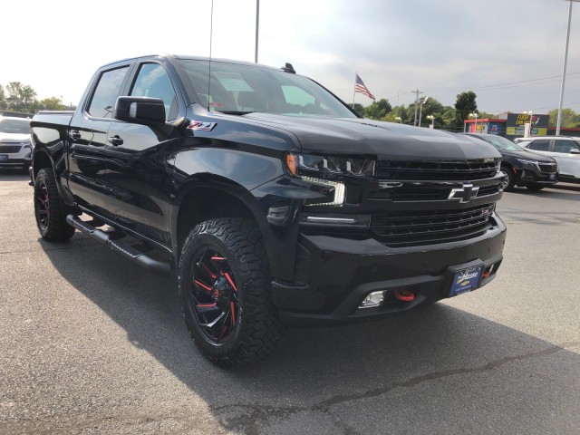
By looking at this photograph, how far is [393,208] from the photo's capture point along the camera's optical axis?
248 cm

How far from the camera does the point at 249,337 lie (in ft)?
8.64

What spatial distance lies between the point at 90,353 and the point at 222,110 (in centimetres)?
178

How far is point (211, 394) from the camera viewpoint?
2643 millimetres

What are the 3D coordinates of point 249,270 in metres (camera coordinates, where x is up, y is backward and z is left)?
(-0.28, -2.56, 0.21)

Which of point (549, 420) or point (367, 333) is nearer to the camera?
point (549, 420)

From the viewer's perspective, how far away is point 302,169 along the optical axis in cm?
242

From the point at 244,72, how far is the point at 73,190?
86.8 inches

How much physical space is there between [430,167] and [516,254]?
4.15 meters

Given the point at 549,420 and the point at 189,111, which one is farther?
the point at 189,111

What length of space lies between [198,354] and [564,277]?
407cm

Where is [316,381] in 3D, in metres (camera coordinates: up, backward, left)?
(-0.95, -2.82, -0.15)

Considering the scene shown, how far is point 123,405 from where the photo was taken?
98.2 inches

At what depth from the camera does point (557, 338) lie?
3.57 m

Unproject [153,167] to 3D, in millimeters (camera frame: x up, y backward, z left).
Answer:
(348, -3369, 943)

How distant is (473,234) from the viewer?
2959 mm

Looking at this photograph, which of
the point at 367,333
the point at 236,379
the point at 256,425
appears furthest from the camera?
the point at 367,333

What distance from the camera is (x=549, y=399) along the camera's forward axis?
2.71 m

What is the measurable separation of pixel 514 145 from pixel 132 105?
532 inches

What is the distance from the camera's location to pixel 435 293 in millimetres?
2662

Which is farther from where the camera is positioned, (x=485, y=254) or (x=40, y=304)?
(x=40, y=304)

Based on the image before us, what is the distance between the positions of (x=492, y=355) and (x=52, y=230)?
15.7ft

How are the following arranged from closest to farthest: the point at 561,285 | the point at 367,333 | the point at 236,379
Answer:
the point at 236,379 → the point at 367,333 → the point at 561,285
